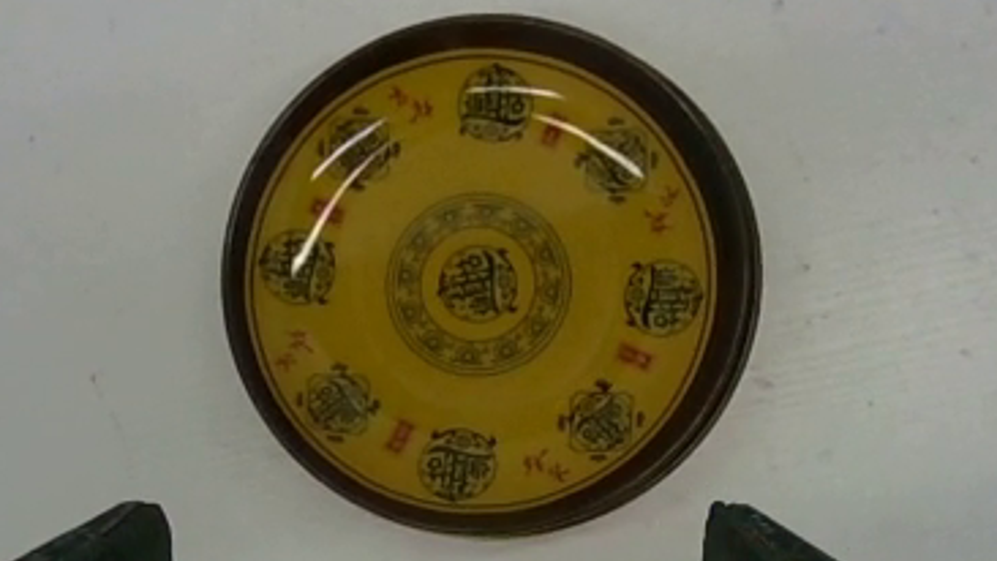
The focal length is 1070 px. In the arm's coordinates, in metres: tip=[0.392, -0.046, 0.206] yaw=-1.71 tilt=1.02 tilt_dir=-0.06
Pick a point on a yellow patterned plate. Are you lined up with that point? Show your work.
Yellow patterned plate: at (494, 273)
Spot straight below the gripper: (524, 538)
Gap right in the picture ~ -0.009 m
Gap up in the picture ~ 0.076 m
Picture right, in the arm's axes = (cos(yaw), sin(yaw)) = (cos(-1.71), sin(-1.71)) = (-0.139, -0.990)
Picture up, in the arm's axes = (-sin(yaw), cos(yaw)) = (0.990, -0.139)
Move = gap right * picture right + gap up * picture up = -0.009 * (-0.139, -0.990) + 0.076 * (0.990, -0.139) = (0.076, -0.002) m
Goal = tip + move = (0.392, -0.046) + (0.076, -0.002) = (0.468, -0.048) m
Distance to move = sqrt(0.076**2 + (-0.002)**2) = 0.076 m
Lined up (within 0.02 m)? 0.076 >= 0.02, so no
